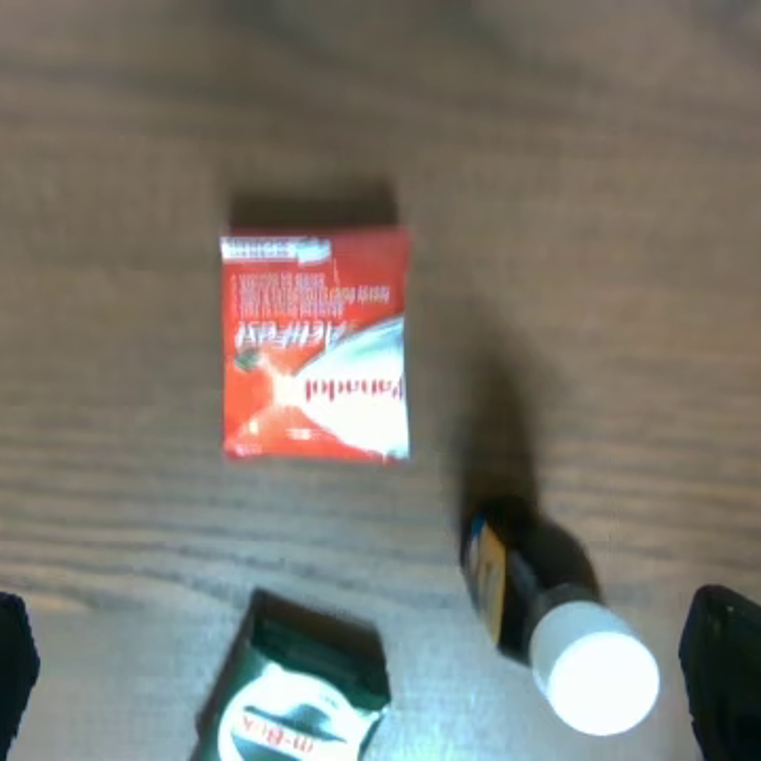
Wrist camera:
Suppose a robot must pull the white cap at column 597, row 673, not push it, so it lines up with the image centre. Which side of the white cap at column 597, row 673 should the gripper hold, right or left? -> left
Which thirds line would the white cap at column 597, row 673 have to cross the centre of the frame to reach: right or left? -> left
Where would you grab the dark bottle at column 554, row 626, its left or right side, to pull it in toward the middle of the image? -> left
